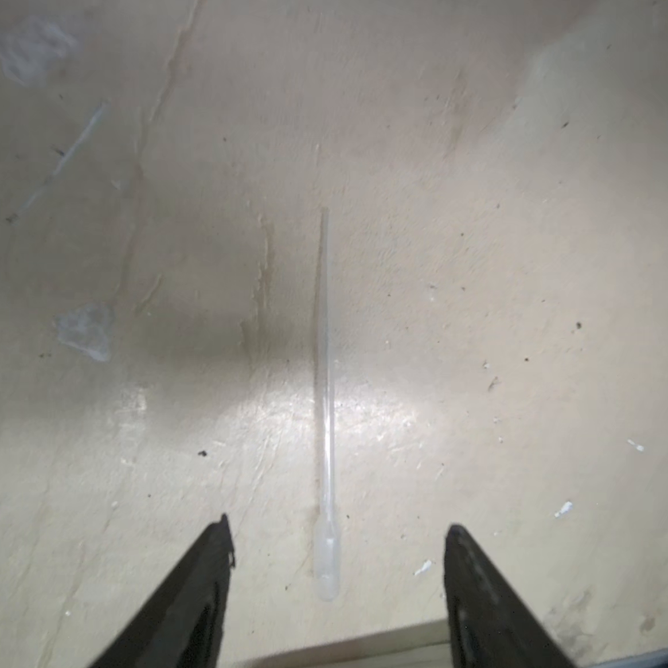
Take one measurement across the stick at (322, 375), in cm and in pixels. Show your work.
Actual size ≈ 14.3 cm
Edges: (320, 245), (327, 600)
Size in the image = sqrt((327 - 320)^2 + (600 - 245)^2) = 355 px
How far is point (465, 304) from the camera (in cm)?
15.2
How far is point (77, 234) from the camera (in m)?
0.111
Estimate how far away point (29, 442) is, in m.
0.121
